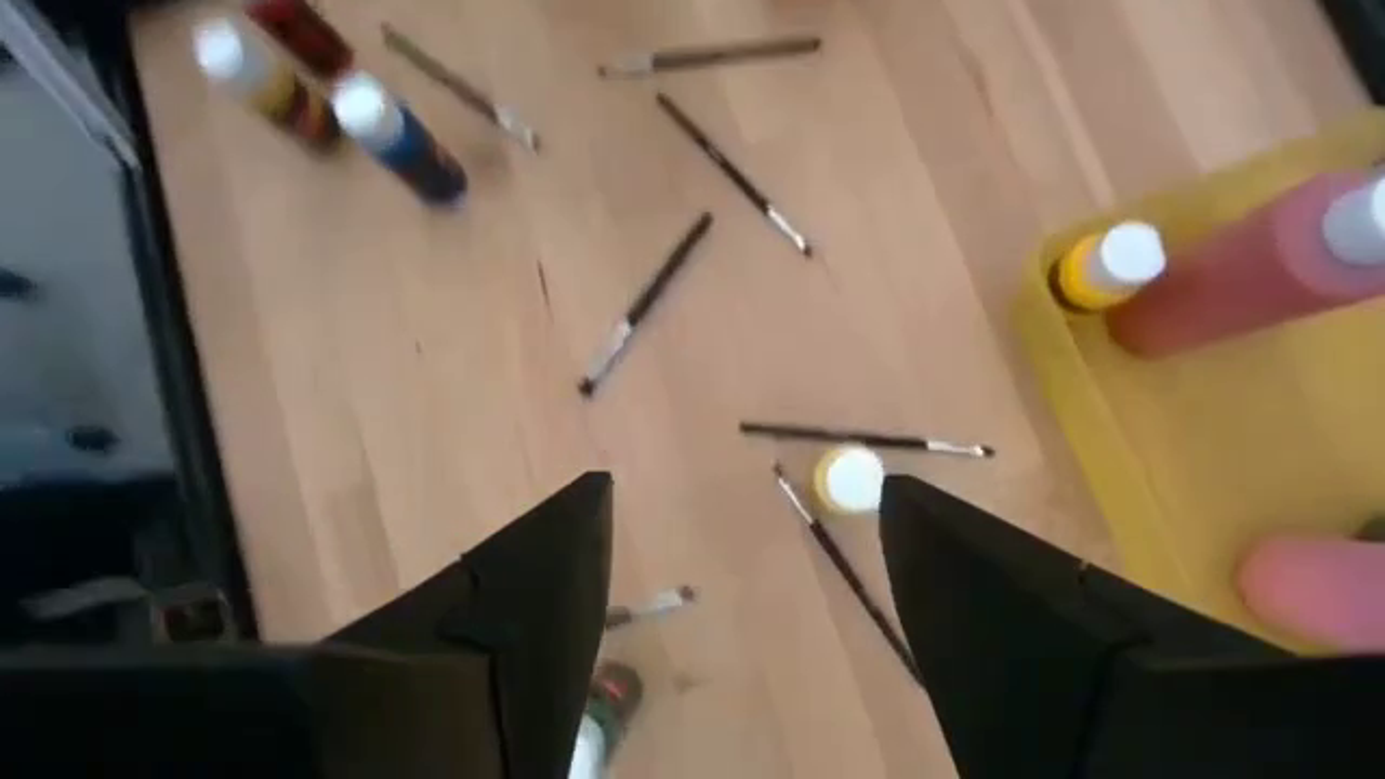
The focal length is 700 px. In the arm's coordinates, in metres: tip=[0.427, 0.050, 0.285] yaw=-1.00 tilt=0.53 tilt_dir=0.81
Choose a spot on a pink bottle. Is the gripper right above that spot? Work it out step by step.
Pink bottle: pixel (1290, 262)
Spot straight below the gripper: (781, 497)
Error right in the image: about 0.190 m
Error up in the image: about 0.085 m
Image right, in the arm's axes = (cos(yaw), sin(yaw)) = (cos(-1.00), sin(-1.00)) = (0.540, -0.841)
Image up, in the arm's axes = (-sin(yaw), cos(yaw)) = (0.841, 0.540)
Move = error right * image right + error up * image up = 0.190 * (0.540, -0.841) + 0.085 * (0.841, 0.540) = (0.174, -0.114) m
New position = tip + move = (0.427, 0.050) + (0.174, -0.114) = (0.601, -0.064) m
Length of the move = sqrt(0.174^2 + (-0.114)^2) = 0.208 m
Lined up (within 0.02 m)? 0.208 >= 0.02, so no
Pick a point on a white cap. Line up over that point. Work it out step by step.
White cap: pixel (1353, 223)
Spot straight below the gripper: (781, 497)
Error right in the image: about 0.198 m
Error up in the image: about 0.092 m
Image right, in the arm's axes = (cos(yaw), sin(yaw)) = (cos(-1.00), sin(-1.00)) = (0.540, -0.841)
Image up, in the arm's axes = (-sin(yaw), cos(yaw)) = (0.841, 0.540)
Move = error right * image right + error up * image up = 0.198 * (0.540, -0.841) + 0.092 * (0.841, 0.540) = (0.184, -0.117) m
New position = tip + move = (0.427, 0.050) + (0.184, -0.117) = (0.611, -0.067) m
Length of the move = sqrt(0.184^2 + (-0.117)^2) = 0.218 m
Lined up to begin with (within 0.02 m)? 0.218 >= 0.02, so no
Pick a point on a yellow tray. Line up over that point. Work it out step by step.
Yellow tray: pixel (1223, 433)
Spot straight below the gripper: (781, 497)
Error right in the image: about 0.239 m
Error up in the image: about 0.033 m
Image right, in the arm's axes = (cos(yaw), sin(yaw)) = (cos(-1.00), sin(-1.00)) = (0.540, -0.841)
Image up, in the arm's axes = (-sin(yaw), cos(yaw)) = (0.841, 0.540)
Move = error right * image right + error up * image up = 0.239 * (0.540, -0.841) + 0.033 * (0.841, 0.540) = (0.157, -0.183) m
New position = tip + move = (0.427, 0.050) + (0.157, -0.183) = (0.584, -0.133) m
Length of the move = sqrt(0.157^2 + (-0.183)^2) = 0.241 m
Lined up to begin with (within 0.02 m)? 0.241 >= 0.02, so no
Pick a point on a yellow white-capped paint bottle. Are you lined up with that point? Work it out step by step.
Yellow white-capped paint bottle: pixel (1113, 262)
Spot straight below the gripper: (781, 497)
Error right in the image: about 0.144 m
Error up in the image: about 0.099 m
Image right, in the arm's axes = (cos(yaw), sin(yaw)) = (cos(-1.00), sin(-1.00)) = (0.540, -0.841)
Image up, in the arm's axes = (-sin(yaw), cos(yaw)) = (0.841, 0.540)
Move = error right * image right + error up * image up = 0.144 * (0.540, -0.841) + 0.099 * (0.841, 0.540) = (0.161, -0.068) m
New position = tip + move = (0.427, 0.050) + (0.161, -0.068) = (0.588, -0.018) m
Length of the move = sqrt(0.161^2 + (-0.068)^2) = 0.175 m
Lined up (within 0.02 m)? 0.175 >= 0.02, so no
